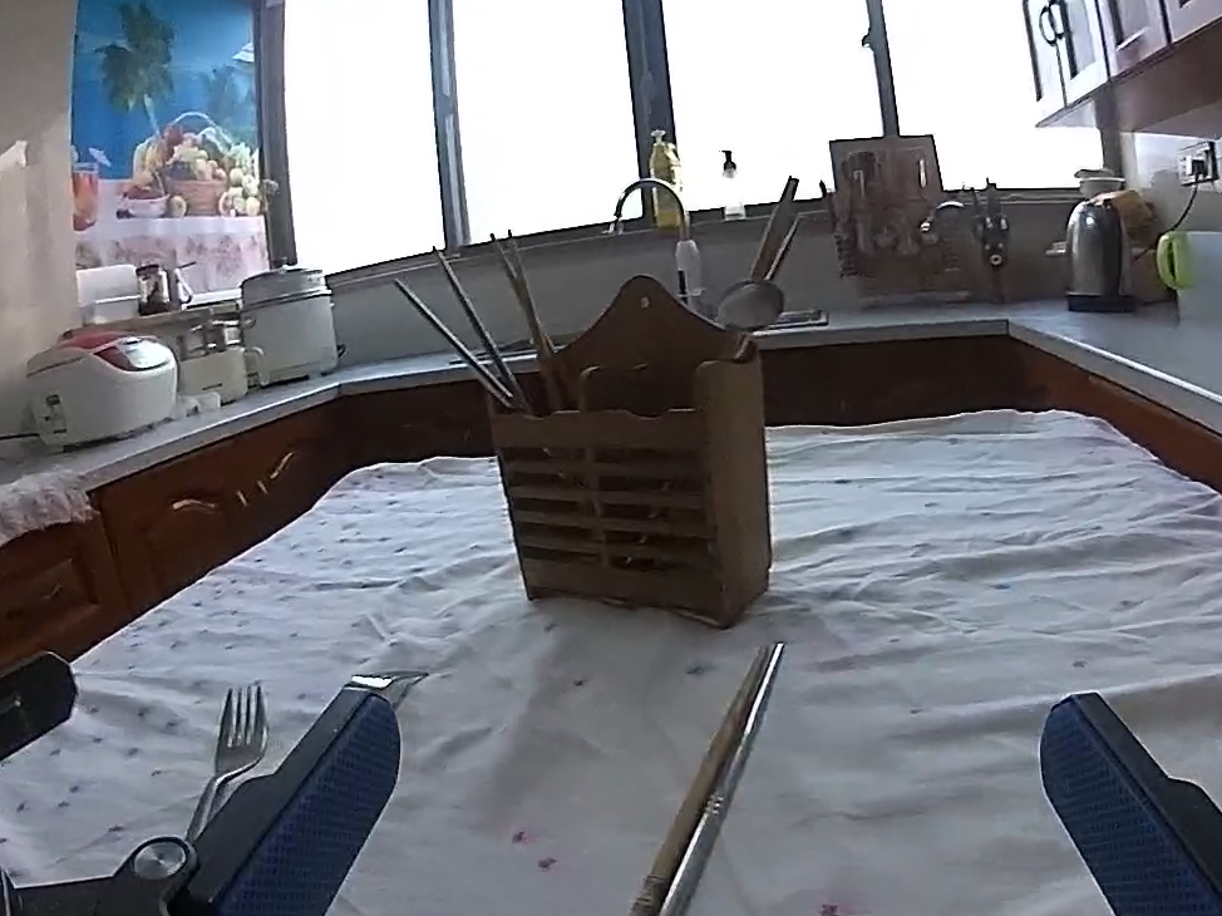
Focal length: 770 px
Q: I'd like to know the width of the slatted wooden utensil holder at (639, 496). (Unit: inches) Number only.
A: 6.3
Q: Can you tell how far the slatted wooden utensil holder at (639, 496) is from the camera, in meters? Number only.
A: 0.415
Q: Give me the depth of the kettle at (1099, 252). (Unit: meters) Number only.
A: 1.350
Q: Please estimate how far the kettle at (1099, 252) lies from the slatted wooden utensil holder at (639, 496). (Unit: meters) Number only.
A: 1.308
